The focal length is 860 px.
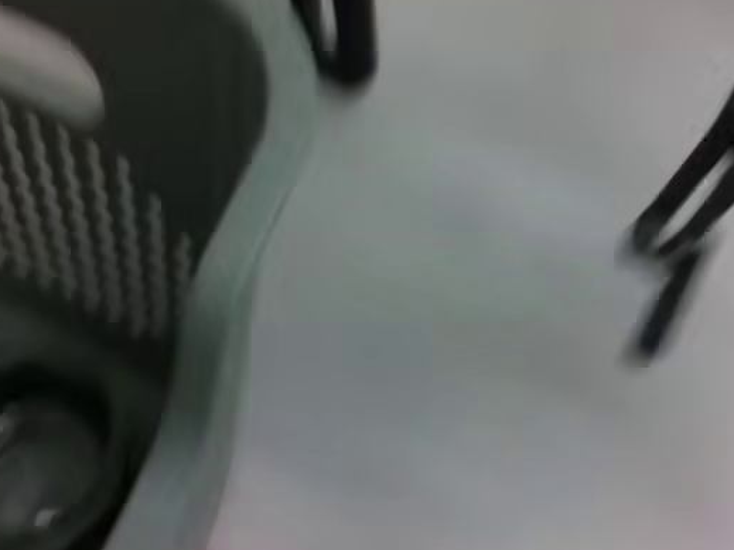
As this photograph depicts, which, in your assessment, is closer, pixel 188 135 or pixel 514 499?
pixel 188 135

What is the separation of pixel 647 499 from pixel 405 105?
0.726 feet

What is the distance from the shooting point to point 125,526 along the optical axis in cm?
16.2

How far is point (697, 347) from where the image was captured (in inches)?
15.59

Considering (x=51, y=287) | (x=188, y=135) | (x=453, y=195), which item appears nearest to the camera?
(x=188, y=135)

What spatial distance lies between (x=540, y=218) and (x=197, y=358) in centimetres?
29.0

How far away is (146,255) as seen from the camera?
0.283m

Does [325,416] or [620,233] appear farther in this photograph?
[620,233]

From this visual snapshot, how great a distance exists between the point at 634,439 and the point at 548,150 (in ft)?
0.504

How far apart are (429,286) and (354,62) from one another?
11.0cm

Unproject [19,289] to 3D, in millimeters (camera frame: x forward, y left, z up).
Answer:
(330, 135, -5)

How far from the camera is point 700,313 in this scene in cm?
40.6

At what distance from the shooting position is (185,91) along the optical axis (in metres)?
0.212

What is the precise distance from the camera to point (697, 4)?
1.683ft

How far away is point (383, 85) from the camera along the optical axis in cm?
45.1

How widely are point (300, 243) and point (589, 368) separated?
0.139m

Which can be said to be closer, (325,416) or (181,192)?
(181,192)

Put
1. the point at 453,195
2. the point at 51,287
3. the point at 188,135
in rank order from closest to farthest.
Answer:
the point at 188,135, the point at 51,287, the point at 453,195

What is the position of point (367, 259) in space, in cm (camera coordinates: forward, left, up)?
(39.4, 0.0, 0.7)

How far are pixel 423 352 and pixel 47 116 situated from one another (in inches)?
7.42

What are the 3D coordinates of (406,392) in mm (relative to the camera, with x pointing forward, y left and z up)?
(362, -17, -50)

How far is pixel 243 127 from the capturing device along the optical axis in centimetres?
20.4

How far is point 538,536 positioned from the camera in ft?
1.106
